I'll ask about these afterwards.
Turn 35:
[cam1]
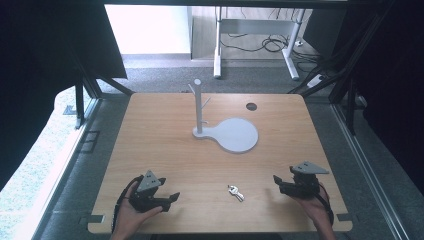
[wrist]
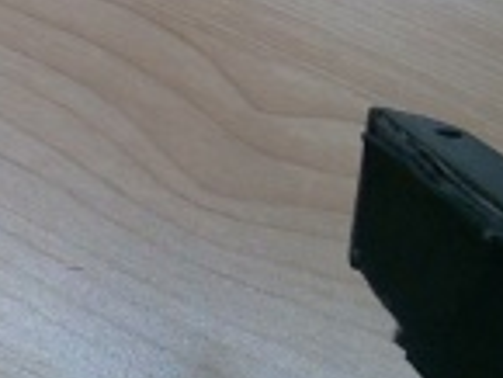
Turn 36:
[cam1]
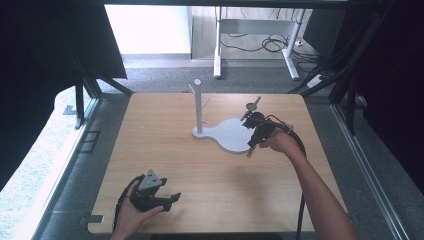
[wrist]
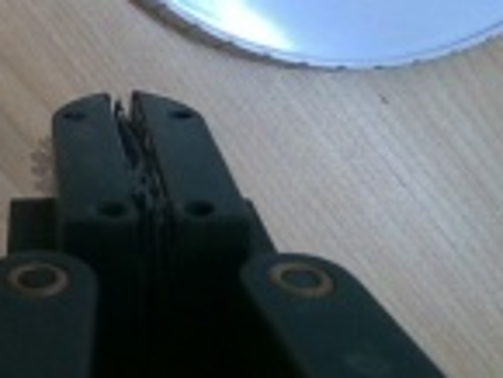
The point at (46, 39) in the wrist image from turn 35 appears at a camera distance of seventeen centimetres.
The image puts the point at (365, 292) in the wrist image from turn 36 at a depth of eight centimetres.
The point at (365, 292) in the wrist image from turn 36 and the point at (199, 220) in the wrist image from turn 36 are two centimetres apart.
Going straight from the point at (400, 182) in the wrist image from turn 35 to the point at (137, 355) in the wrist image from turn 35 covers seven centimetres.
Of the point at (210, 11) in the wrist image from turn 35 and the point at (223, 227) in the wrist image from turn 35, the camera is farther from the point at (210, 11) in the wrist image from turn 35.
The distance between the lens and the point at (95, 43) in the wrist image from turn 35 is seventeen centimetres.
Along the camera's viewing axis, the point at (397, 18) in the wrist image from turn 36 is twenty-one centimetres out.
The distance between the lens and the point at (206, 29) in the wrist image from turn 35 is eighteen centimetres.
